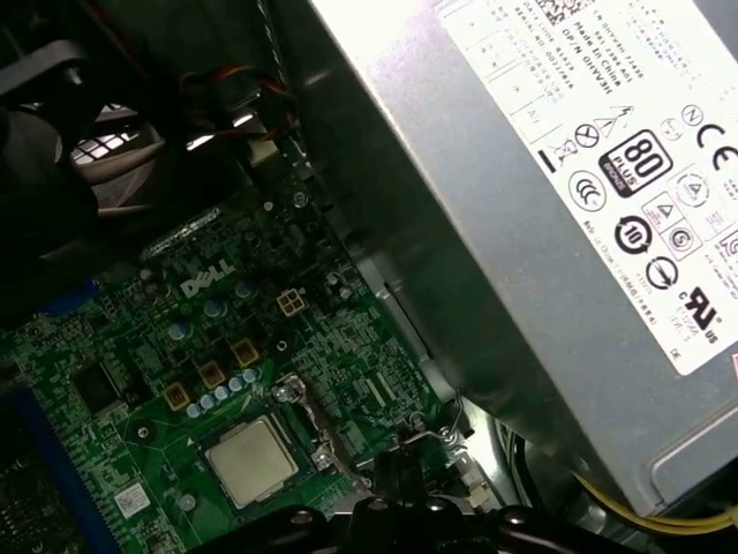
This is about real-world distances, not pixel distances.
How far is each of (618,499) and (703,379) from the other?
0.03 metres

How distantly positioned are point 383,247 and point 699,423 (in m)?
0.11

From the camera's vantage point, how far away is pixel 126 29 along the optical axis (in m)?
0.12

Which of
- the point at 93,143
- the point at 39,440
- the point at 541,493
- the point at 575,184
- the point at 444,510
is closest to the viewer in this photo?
the point at 575,184

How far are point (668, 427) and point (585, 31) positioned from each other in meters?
0.07

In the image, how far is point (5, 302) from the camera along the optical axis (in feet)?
0.50

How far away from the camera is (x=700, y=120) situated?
0.08 metres

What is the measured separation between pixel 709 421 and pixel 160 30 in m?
0.16

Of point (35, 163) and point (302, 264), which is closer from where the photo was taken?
point (35, 163)

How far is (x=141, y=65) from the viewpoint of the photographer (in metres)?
0.13

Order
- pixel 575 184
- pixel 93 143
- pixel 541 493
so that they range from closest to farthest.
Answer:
pixel 575 184, pixel 93 143, pixel 541 493

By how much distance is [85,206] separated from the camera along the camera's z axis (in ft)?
0.42

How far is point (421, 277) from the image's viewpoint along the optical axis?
0.14 meters

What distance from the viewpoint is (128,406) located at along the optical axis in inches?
8.31

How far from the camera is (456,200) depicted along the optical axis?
80 mm

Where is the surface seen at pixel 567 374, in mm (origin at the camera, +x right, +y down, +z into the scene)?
(34, 16, 78)

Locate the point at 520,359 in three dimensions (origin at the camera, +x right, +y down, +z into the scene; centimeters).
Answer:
(2.9, 1.5, 8.8)

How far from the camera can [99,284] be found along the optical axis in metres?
0.21

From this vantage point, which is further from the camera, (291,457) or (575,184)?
(291,457)

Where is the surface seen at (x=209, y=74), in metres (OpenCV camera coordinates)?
(-0.050, -0.064, 0.140)

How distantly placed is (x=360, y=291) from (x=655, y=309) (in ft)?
0.49

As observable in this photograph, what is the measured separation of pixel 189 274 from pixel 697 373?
0.658ft
